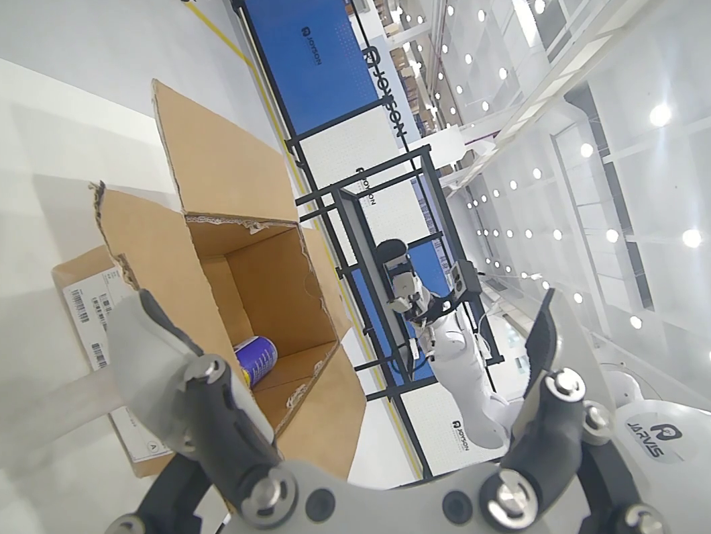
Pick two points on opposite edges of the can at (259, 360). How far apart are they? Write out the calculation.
Real span ≈ 6.1 cm
Opposite edges: (249, 339), (266, 375)
Apparent span = √((266 - 249)² + (375 - 339)²) = 40 px
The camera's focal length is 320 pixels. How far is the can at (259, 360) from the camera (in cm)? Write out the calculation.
Distance = focal length · real span / apparent span = 320 · 6.1 / 40 = 48.8 cm
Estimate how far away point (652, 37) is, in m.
3.44
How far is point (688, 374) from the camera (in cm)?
431.5
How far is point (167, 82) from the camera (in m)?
1.67
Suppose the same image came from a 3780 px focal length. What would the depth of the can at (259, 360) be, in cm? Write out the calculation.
Distance = focal length · real span / apparent span = 3780 · 6.1 / 40 = 576.5 cm
